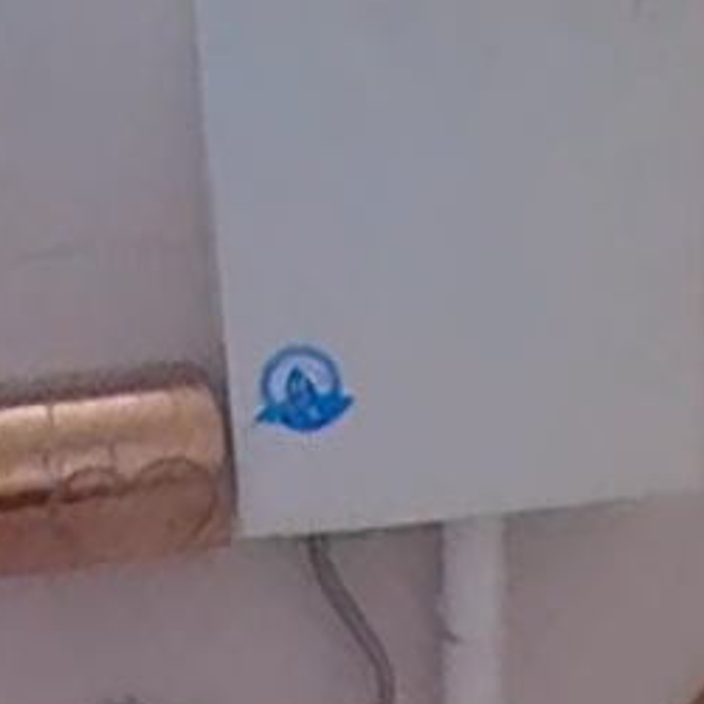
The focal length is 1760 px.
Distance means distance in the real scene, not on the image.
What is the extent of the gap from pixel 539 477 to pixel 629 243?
19.1 cm

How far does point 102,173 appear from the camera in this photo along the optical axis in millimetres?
1663

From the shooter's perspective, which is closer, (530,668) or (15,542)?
(15,542)

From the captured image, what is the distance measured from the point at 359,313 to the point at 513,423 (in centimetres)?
15.6

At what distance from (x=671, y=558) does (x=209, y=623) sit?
15.12 inches

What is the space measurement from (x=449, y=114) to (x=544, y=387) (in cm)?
22.3

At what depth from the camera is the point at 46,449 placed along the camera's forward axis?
4.078ft

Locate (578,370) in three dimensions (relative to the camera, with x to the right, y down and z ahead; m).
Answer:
(0.173, 0.015, 1.361)

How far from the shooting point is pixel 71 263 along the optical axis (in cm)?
172.5

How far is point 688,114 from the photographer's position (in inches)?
52.36

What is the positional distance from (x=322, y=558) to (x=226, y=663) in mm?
114

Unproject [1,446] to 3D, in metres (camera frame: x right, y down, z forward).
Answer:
(-0.248, 0.067, 1.229)

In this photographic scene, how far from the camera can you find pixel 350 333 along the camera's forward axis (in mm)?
1294

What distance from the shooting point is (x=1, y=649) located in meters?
1.320

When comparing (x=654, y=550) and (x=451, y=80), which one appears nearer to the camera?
(x=451, y=80)

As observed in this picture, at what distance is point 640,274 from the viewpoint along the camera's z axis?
4.451ft

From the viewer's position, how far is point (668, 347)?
1381 mm

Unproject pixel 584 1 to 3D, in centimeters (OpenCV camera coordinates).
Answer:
(16.5, -24.9, 128.1)

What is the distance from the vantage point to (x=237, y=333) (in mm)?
1277

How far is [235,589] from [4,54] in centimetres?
52.6
